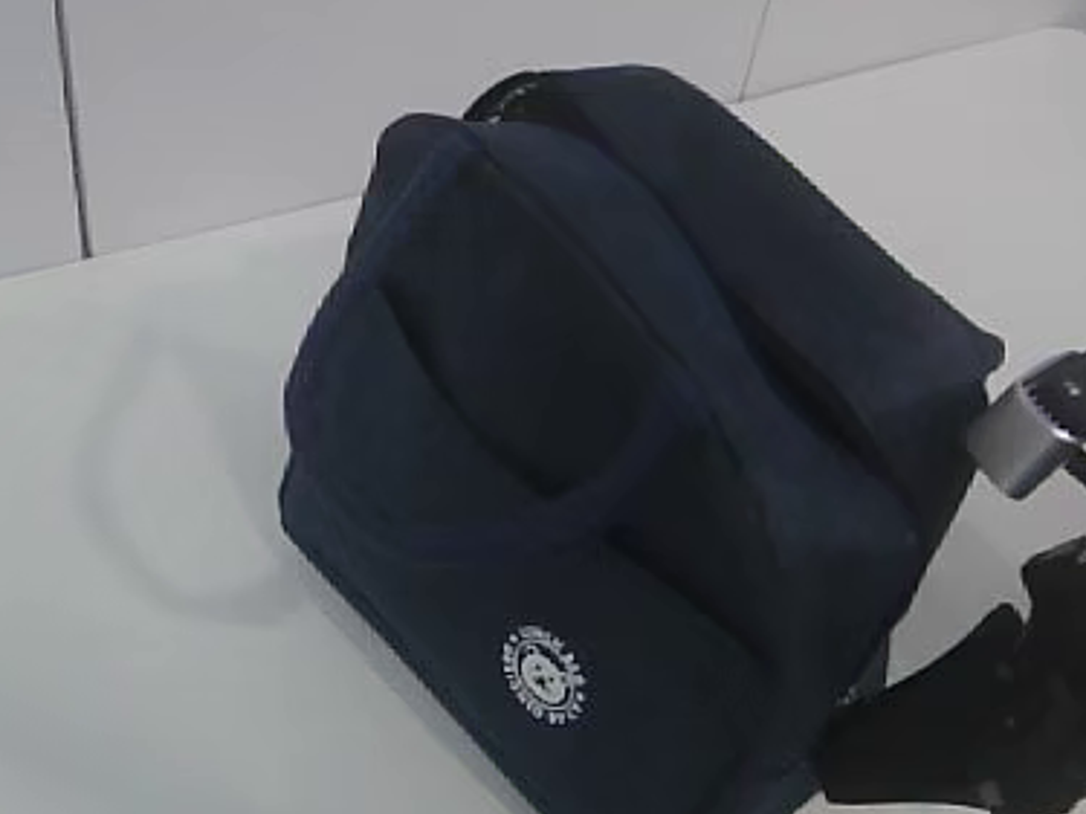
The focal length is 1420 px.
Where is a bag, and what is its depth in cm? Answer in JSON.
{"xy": [629, 418], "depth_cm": 36.6}
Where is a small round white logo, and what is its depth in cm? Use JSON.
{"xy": [545, 679], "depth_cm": 42.9}
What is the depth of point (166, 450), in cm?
56.8
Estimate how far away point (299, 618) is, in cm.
52.3
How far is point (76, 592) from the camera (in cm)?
51.6
